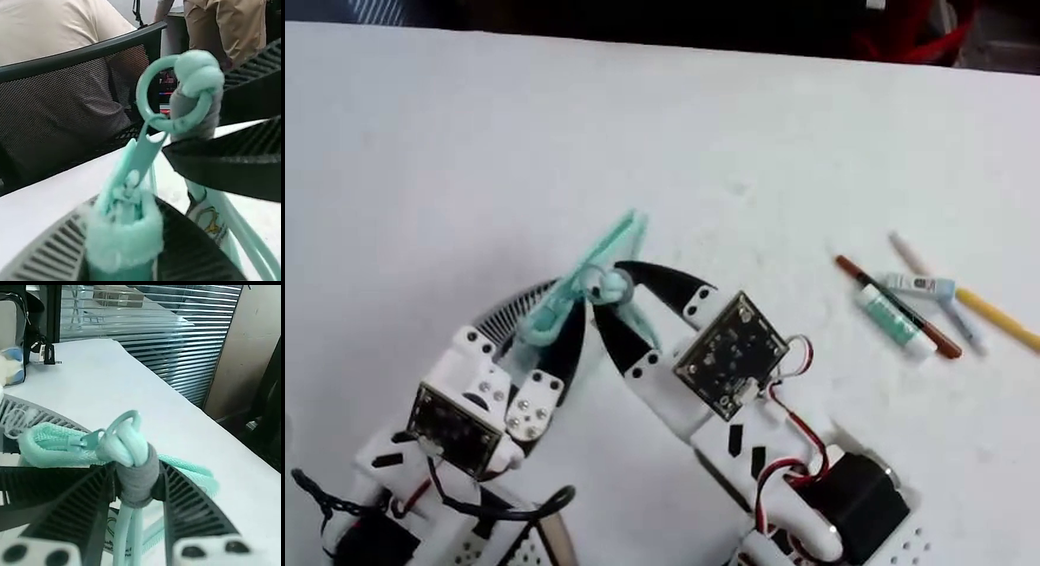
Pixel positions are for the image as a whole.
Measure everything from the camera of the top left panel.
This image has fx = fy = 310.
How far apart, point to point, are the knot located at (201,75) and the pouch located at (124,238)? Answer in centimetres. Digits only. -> 5.9
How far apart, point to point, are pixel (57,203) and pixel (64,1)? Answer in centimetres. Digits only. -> 54.3
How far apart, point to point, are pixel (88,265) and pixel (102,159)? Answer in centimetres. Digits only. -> 47.2
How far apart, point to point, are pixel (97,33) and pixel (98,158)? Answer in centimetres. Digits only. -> 41.8
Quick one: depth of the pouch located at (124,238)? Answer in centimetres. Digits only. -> 10.0
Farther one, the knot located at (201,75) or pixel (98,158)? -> pixel (98,158)
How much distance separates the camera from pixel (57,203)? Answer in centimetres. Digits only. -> 48.0
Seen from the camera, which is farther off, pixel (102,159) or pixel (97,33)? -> pixel (97,33)
